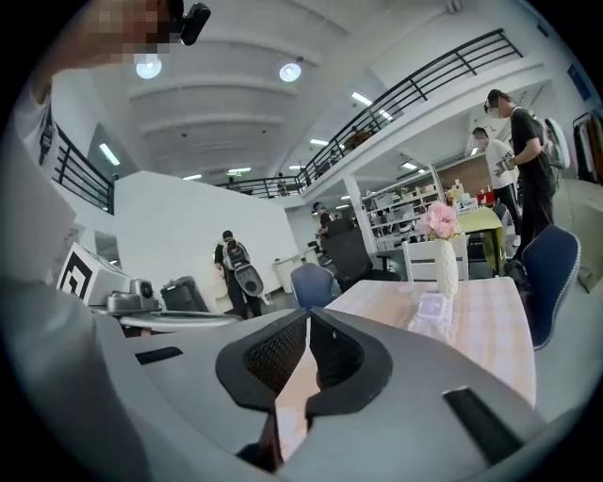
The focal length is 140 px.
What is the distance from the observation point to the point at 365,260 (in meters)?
1.474

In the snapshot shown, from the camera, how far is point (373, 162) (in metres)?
3.071

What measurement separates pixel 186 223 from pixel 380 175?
5655 millimetres

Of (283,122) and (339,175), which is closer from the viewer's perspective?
(339,175)

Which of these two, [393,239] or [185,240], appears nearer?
[185,240]

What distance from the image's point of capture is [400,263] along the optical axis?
7.895ft

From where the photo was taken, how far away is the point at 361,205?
3.440 meters

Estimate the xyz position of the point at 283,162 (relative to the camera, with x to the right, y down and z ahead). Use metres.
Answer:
(-1.019, -3.396, 5.803)

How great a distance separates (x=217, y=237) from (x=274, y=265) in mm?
1295

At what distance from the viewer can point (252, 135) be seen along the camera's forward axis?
4.254m

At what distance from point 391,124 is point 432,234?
3.116m

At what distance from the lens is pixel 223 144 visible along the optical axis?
4.125m

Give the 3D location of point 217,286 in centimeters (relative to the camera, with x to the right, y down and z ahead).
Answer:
(-157.5, 84.7, 220.7)

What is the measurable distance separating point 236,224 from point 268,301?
167.3 cm

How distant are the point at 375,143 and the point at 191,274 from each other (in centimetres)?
434.0

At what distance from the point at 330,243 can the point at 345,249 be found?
17.8 cm

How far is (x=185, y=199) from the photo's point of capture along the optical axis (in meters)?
2.063

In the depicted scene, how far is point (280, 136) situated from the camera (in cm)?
478.7

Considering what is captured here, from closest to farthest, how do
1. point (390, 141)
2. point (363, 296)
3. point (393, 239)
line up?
1. point (363, 296)
2. point (390, 141)
3. point (393, 239)

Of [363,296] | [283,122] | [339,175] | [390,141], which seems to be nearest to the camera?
[363,296]

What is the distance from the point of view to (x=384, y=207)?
2865 millimetres

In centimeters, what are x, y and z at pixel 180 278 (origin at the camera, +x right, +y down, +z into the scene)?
(-202.1, 63.3, 180.2)

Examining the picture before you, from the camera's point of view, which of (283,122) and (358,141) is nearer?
(358,141)
